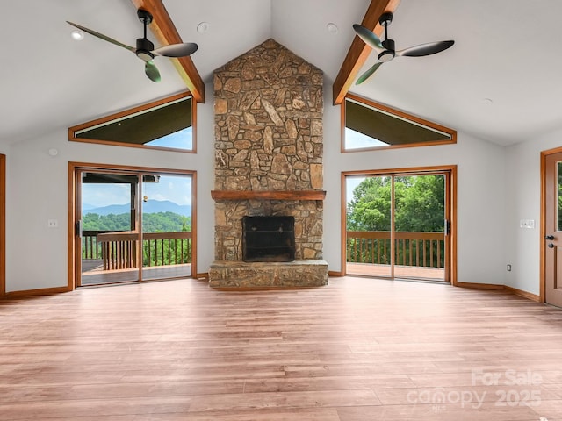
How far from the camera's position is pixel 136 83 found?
4203 mm

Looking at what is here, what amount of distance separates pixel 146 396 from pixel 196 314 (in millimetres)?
1491

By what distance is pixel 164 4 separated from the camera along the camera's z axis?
3229mm

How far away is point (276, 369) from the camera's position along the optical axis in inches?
84.3

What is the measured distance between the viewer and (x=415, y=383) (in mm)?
1967

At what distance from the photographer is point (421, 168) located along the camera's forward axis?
4855mm

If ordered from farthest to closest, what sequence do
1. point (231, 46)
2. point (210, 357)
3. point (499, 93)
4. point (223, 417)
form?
point (231, 46) > point (499, 93) > point (210, 357) > point (223, 417)

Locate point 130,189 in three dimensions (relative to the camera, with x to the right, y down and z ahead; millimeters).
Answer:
(-2789, -382, 4973)

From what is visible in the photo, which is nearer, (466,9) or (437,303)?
(466,9)

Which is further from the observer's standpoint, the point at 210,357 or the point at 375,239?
the point at 375,239

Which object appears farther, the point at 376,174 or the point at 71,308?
the point at 376,174

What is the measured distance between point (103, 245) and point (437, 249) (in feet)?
21.2

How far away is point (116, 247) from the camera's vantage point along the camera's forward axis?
515 centimetres

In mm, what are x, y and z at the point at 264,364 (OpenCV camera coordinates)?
(-134, 1271, 2215)

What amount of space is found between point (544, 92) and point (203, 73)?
498cm

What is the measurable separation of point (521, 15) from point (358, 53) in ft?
5.74

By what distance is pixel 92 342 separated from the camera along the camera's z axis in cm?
261

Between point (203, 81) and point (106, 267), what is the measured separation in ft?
13.3

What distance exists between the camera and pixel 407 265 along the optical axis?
551cm

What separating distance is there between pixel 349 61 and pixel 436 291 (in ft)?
12.8

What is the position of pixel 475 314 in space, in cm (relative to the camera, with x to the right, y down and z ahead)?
(241, 129, 332)

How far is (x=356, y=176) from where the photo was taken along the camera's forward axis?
17.4ft

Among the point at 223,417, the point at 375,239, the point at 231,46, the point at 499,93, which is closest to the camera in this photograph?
the point at 223,417
